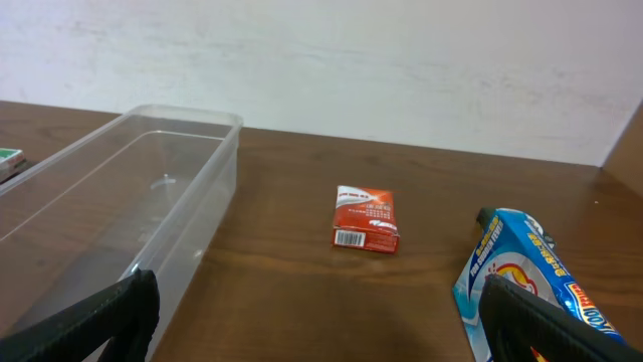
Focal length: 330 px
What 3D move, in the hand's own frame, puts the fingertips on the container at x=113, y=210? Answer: left: 8.9 inches / down: 4.2 inches / forward: 9.2 inches
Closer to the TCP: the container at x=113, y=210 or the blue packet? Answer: blue packet
